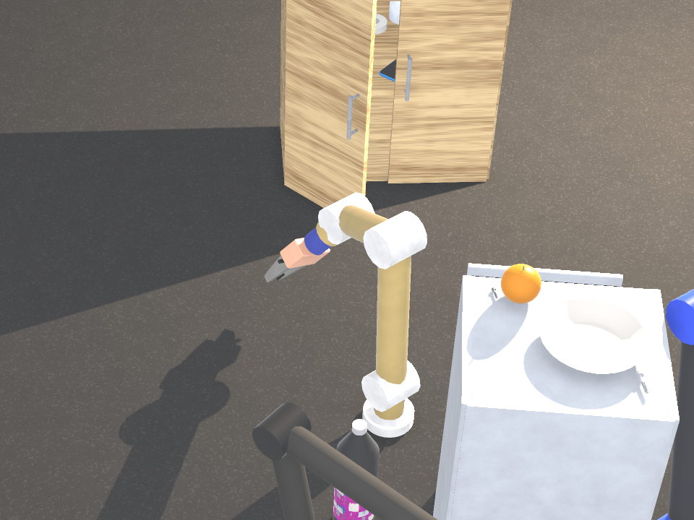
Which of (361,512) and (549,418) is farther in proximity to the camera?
(361,512)

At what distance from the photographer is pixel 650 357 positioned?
7.940ft

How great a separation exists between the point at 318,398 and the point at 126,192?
91.4 centimetres

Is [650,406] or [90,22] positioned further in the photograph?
[90,22]

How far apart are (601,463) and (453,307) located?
3.877 feet

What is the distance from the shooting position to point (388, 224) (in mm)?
2878

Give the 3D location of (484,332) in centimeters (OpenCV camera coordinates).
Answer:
(23.9, 12.6, 245.1)

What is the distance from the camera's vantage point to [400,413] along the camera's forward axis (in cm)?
319.7

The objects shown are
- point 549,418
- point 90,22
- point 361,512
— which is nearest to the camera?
point 549,418

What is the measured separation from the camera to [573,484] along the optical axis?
2430mm

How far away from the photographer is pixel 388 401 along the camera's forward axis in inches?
122.64

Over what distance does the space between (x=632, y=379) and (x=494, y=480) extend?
0.969ft

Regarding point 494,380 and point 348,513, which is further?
point 348,513

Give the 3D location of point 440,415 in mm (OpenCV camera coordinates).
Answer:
(216, 360, 3261)

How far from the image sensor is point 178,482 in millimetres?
3084

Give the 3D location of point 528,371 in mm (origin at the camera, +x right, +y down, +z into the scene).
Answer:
(306, 189, 2384)

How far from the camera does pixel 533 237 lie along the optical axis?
12.314 feet

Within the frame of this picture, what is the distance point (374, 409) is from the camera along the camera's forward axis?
3209 millimetres

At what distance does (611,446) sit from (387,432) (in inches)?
35.54

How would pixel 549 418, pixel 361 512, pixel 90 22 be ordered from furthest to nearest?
pixel 90 22 → pixel 361 512 → pixel 549 418

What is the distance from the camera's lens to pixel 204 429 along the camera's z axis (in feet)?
10.503

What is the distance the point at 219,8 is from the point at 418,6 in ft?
3.933

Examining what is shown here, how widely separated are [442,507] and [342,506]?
1.093 ft
